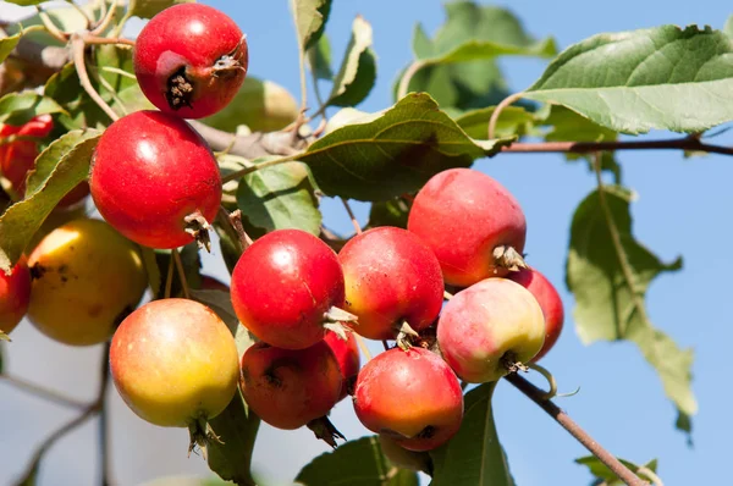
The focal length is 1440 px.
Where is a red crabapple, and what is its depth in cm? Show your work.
Location: (175, 364)
Edge pixels: (141, 308), (215, 431)
Apparent size = sqrt((215 - 141)^2 + (431 - 308)^2) = 144 px
True size ≈ 3.7 cm
Depth = focal length * true size / apparent size = 1440 * 3.7 / 144 = 37.0 cm
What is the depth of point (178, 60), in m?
0.372
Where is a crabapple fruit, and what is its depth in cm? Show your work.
Location: (155, 180)
Edge pixels: (116, 121), (205, 243)
Apparent size = sqrt((205 - 116)^2 + (243 - 121)^2) = 151 px
True size ≈ 3.8 cm
Depth = focal length * true size / apparent size = 1440 * 3.8 / 151 = 36.2 cm
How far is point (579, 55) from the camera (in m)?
0.464
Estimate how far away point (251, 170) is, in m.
0.419
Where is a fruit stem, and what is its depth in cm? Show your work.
Location: (86, 77)
Edge pixels: (71, 36), (113, 120)
Apparent size = sqrt((113 - 71)^2 + (120 - 36)^2) = 94 px
True size ≈ 2.8 cm
Depth = focal length * true size / apparent size = 1440 * 2.8 / 94 = 42.9 cm
